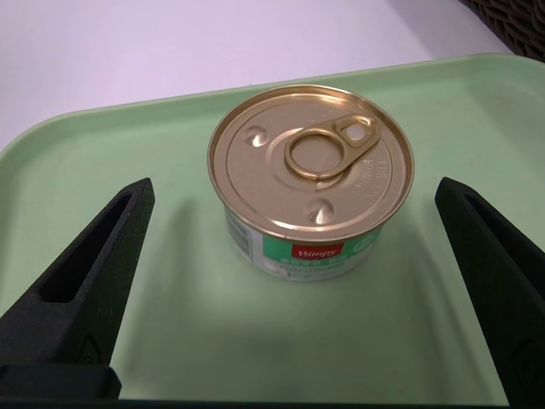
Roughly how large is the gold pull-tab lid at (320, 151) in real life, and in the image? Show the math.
Real size ≈ 3.5 cm
Edges: (286, 162), (380, 133)
Size in the image = √((380 - 286)² + (162 - 133)²) = 98 px
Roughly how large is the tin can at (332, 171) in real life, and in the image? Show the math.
Real size ≈ 6.5 cm
Edges: (225, 209), (409, 145)
Size in the image = √((409 - 225)² + (209 - 145)²) = 195 px
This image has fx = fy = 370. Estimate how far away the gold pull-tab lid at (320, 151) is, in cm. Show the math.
Distance from the camera = focal length · real size / size in the image = 370 · 3.5 / 98 = 13.2 cm
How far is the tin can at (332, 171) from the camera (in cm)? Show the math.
Distance from the camera = focal length · real size / size in the image = 370 · 6.5 / 195 = 12.3 cm
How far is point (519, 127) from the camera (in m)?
0.18
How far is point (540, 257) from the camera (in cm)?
8.2
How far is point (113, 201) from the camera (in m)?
0.10
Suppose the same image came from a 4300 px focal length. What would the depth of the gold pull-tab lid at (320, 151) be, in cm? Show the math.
Distance from the camera = focal length · real size / size in the image = 4300 · 3.5 / 98 = 153.6 cm
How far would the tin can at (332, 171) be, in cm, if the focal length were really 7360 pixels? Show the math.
Distance from the camera = focal length · real size / size in the image = 7360 · 6.5 / 195 = 245.3 cm
